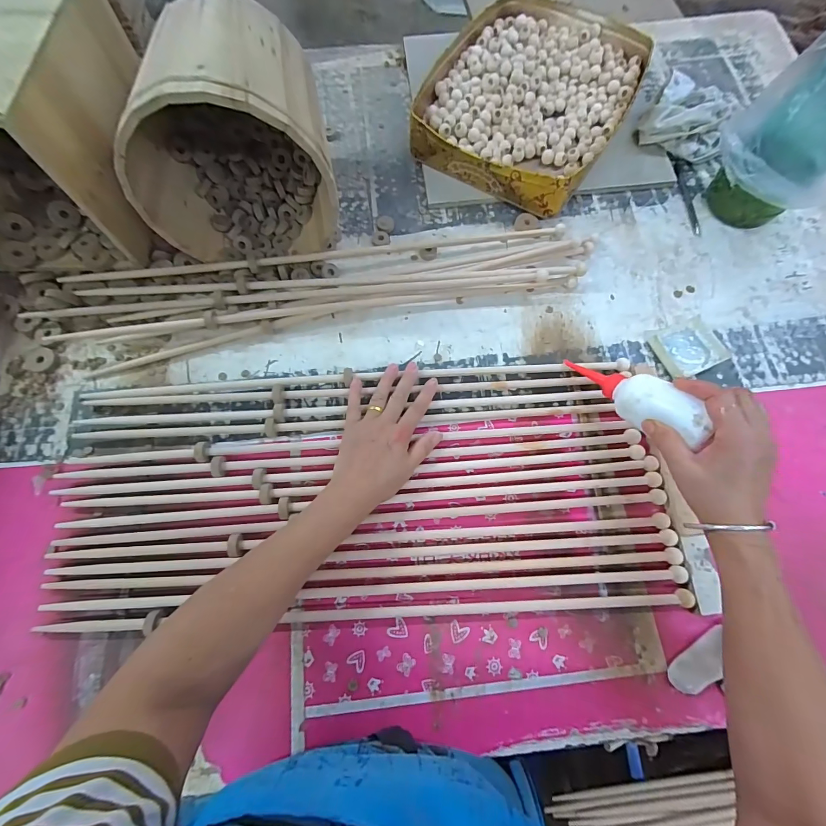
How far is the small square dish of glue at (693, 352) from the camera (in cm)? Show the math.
Endpoints: (660, 362), (714, 334)
Actual span ~ 8.4 cm
Span in the image = sqrt((714 - 660)**2 + (362 - 334)**2) = 61 px
Focal length ~ 370 px
Distance = focal length * actual span / span in the image = 370 * 8.4 / 61 = 51.0 cm
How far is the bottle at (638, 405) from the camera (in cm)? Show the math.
Endpoints: (565, 365), (712, 424)
Actual span ~ 17.9 cm
Span in the image = sqrt((712 - 565)**2 + (424 - 365)**2) = 158 px
Distance = focal length * actual span / span in the image = 370 * 17.9 / 158 = 41.9 cm
